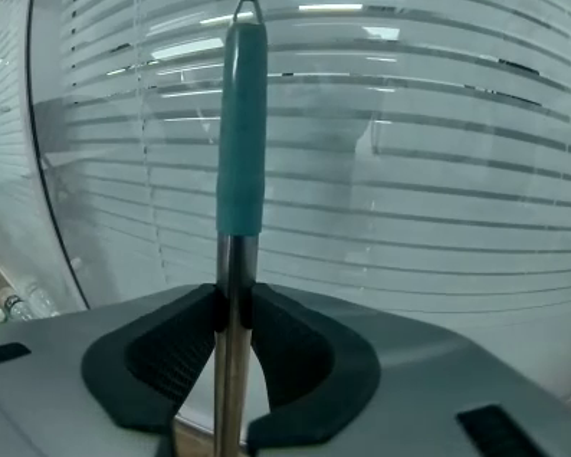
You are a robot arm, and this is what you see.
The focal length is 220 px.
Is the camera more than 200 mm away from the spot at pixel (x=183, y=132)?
No
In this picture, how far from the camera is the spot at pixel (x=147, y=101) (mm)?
About 142 mm
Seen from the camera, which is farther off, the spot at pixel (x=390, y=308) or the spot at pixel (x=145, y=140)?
The spot at pixel (x=390, y=308)
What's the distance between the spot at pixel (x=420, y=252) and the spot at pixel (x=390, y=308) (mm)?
About 63 mm
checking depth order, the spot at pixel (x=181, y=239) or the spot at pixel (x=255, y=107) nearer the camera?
The spot at pixel (x=255, y=107)
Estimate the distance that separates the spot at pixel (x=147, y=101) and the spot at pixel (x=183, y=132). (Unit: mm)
About 48 mm
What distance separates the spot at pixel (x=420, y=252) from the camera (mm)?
About 172 mm
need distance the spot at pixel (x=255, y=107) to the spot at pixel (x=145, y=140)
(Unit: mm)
About 138 mm
